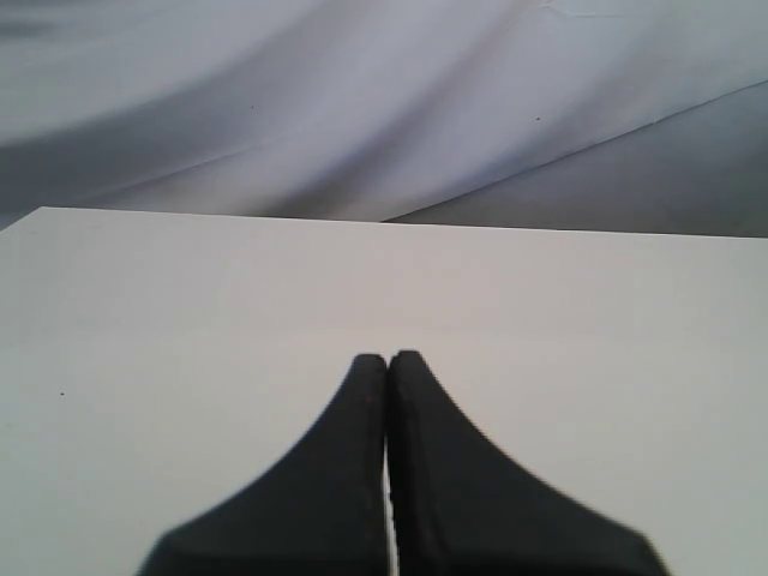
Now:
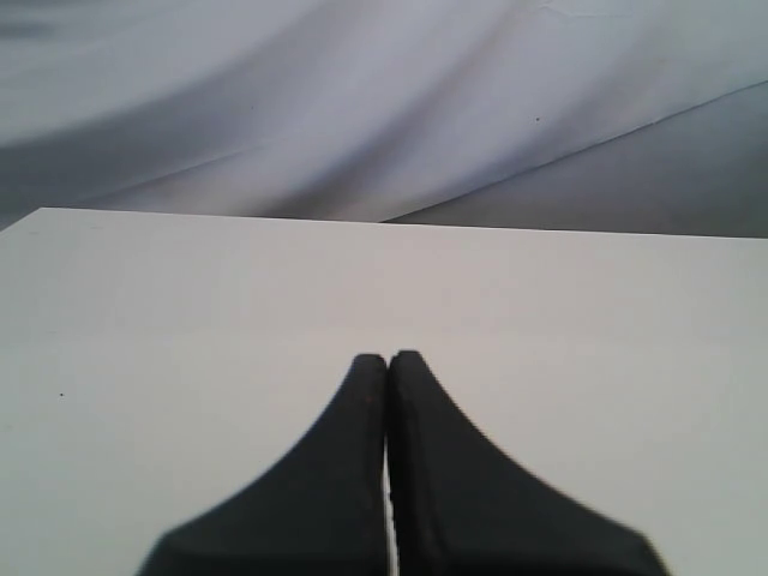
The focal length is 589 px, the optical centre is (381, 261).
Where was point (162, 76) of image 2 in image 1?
[163, 75]
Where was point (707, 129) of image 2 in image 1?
[708, 128]
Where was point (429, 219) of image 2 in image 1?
[428, 218]
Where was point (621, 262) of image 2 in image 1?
[621, 261]
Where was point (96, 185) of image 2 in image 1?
[97, 184]
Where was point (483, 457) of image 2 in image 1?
on the gripper
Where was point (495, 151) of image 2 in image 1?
[495, 151]
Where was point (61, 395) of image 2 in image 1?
[62, 394]
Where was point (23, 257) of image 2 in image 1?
[24, 256]
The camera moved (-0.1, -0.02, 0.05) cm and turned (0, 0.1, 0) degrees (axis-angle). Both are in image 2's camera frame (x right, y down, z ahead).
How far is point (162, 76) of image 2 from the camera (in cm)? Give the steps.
In image 1: (163, 75)
Lens distortion: small
Without the rotation = (163, 75) rotated by (0, -0.1, 0) degrees = (162, 75)
Parallax in y = 75 - 76 = -1 px, too small to triangulate
Depth by eye ≈ 88.4 cm
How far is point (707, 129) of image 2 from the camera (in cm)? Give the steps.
In image 1: (708, 128)
Lens distortion: small
Without the rotation = (708, 128) rotated by (0, -0.1, 0) degrees = (707, 128)
Parallax in y = 128 - 129 = -1 px, too small to triangulate
Depth by eye ≈ 89.2 cm
